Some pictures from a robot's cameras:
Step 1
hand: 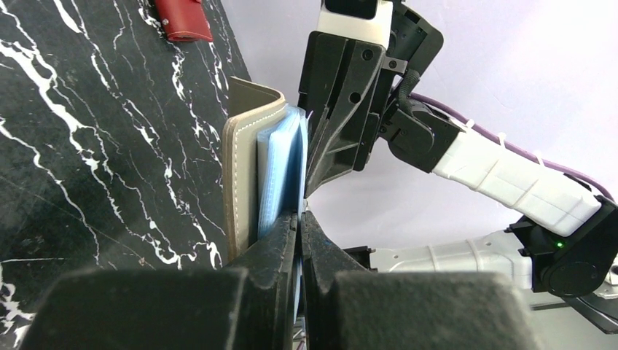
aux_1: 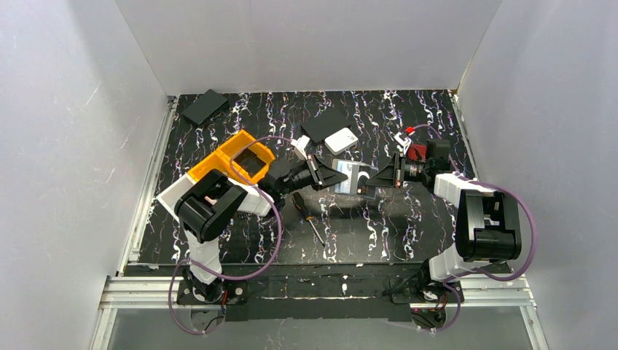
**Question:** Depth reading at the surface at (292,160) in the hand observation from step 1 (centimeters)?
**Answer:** 11.9 cm.

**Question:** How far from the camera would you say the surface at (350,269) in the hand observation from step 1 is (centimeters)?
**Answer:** 7.8 cm.

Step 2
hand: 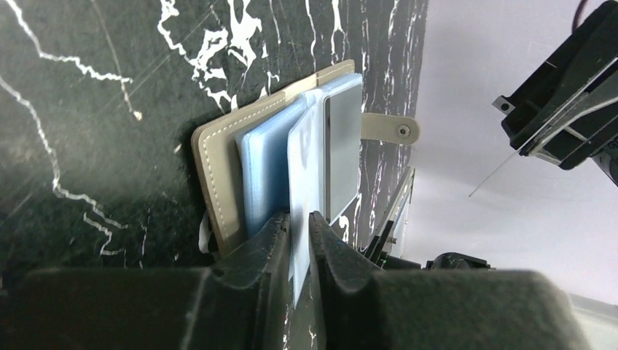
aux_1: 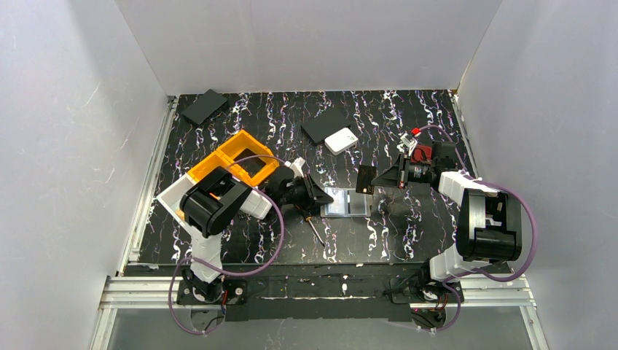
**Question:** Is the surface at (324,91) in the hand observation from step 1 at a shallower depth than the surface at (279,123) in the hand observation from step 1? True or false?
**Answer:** False.

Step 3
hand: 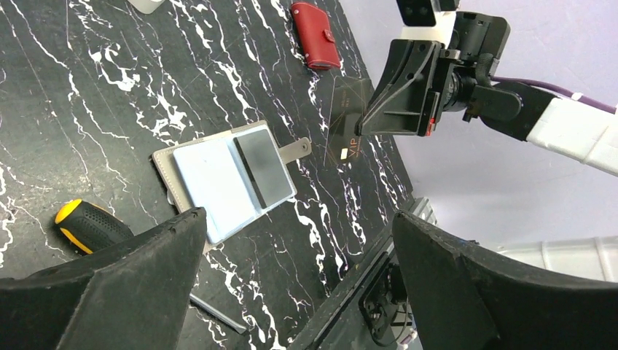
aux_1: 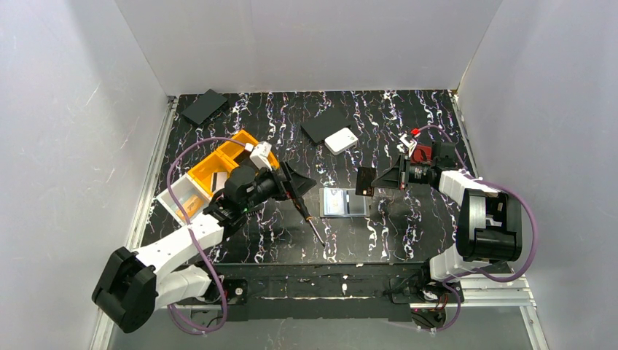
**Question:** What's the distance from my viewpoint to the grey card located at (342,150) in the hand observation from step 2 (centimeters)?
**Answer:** 20.7 cm.

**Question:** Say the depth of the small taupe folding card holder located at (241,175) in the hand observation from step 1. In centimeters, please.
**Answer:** 10.0 cm.

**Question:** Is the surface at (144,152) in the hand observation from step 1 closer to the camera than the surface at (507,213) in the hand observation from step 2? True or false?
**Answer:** True.

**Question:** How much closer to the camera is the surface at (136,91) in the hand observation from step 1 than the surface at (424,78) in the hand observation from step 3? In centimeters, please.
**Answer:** 5.5 cm.

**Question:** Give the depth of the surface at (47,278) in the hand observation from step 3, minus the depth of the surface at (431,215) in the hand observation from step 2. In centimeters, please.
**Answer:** -64.3 cm.

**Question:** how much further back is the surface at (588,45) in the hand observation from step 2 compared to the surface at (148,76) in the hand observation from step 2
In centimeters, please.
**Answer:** 12.1 cm.

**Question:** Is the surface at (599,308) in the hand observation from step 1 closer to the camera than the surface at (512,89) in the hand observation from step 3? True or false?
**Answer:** False.

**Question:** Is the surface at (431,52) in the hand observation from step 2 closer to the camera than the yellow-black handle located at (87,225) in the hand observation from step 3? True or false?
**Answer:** False.

